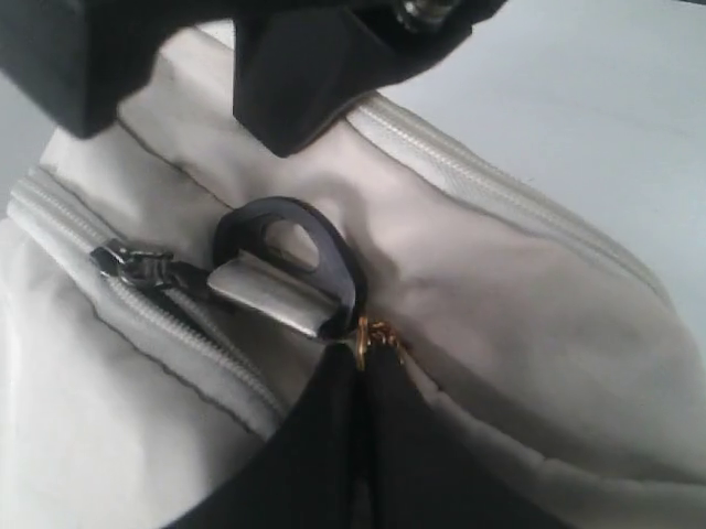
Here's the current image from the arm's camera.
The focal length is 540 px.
**At what distance from the camera does the surface at (235, 477) appear? (Unit: millimeters) Reply in plain English.**
From where the picture was taken, the surface at (235, 477) is about 71 mm away.

**Quick one: depth of the surface at (342, 387)? (Unit: millimeters) Reply in plain English.**
The range from the camera to the surface at (342, 387) is 95 mm.

**Compared with the surface at (309, 465), is the surface at (474, 63) farther from the camera? Reply YES or NO.**
YES

**What is the depth value of the surface at (310, 498)? (Unit: millimeters) Reply in plain English.**
The distance from the camera to the surface at (310, 498) comes out to 65 mm.

**need distance the surface at (474, 63) to the surface at (309, 465)
(Unit: millimeters) Reply in plain English.**
The actual distance between the surface at (474, 63) and the surface at (309, 465) is close to 442 mm.

**How much distance lies between the surface at (310, 498) and the surface at (692, 71), point to point? (Unit: millimeters) Reply in plain English.**
distance from the surface at (310, 498) to the surface at (692, 71) is roughly 439 mm

